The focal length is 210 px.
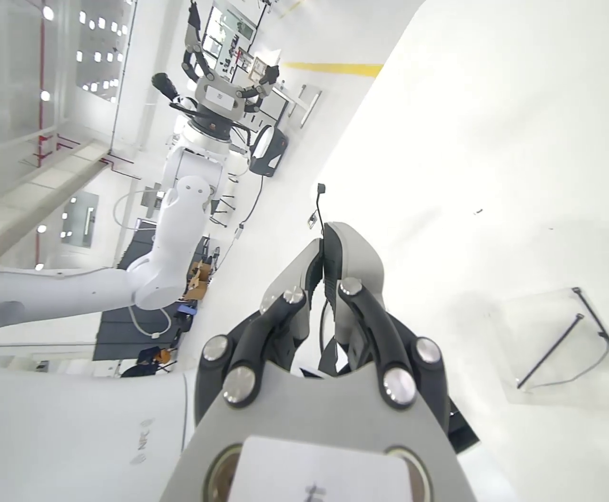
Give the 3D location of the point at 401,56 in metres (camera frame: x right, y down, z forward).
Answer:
(0.196, -0.442, 0.526)

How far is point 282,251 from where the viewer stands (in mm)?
2217

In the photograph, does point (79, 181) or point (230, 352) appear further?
point (79, 181)

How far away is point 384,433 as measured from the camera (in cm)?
5.0

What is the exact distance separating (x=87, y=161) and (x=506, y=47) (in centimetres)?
835.6

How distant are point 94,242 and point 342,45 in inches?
293.04

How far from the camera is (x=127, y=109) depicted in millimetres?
5453

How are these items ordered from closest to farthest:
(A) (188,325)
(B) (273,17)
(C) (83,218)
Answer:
1. (A) (188,325)
2. (B) (273,17)
3. (C) (83,218)

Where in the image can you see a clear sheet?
(537,304)

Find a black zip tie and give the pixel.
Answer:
(319, 205)

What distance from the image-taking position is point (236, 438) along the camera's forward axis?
5.0cm

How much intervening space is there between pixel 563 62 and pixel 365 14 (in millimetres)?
2801

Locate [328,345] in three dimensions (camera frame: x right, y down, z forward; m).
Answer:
(0.024, 0.463, 0.882)

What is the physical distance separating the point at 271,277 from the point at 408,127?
6.734 feet

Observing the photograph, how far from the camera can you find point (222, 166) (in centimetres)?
39.9

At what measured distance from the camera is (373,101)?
0.567m

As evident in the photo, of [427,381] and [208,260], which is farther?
[208,260]

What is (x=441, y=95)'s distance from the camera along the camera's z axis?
1.332ft

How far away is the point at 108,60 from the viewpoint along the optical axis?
497.0 cm
